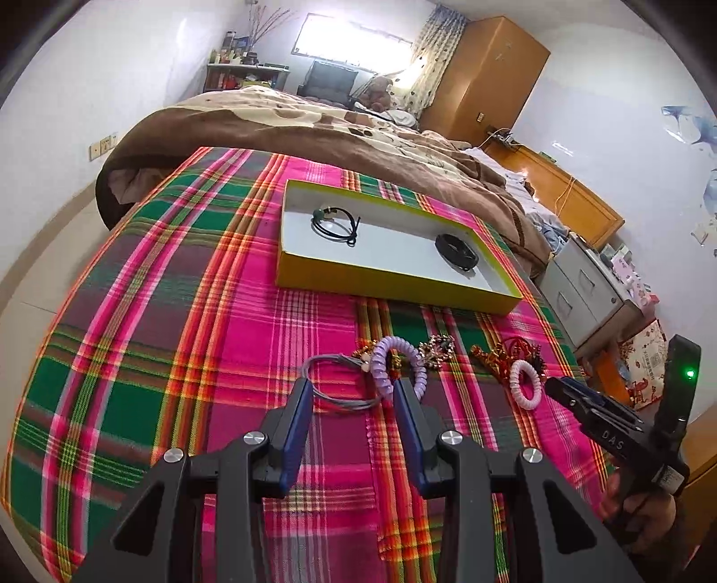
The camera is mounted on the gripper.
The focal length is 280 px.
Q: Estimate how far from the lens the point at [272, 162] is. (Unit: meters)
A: 0.387m.
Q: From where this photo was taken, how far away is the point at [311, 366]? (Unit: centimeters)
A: 18.1cm.
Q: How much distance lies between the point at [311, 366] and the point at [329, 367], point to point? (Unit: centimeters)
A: 1.2cm.
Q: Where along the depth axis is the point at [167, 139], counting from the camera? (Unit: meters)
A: 0.510m.
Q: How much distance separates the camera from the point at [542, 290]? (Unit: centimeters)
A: 102.9cm.
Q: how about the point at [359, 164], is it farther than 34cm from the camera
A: Yep.
